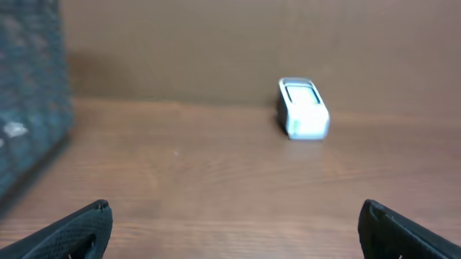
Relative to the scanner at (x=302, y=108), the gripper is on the left.
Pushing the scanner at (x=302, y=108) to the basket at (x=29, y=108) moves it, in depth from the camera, closer
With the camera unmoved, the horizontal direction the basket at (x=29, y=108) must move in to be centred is right.
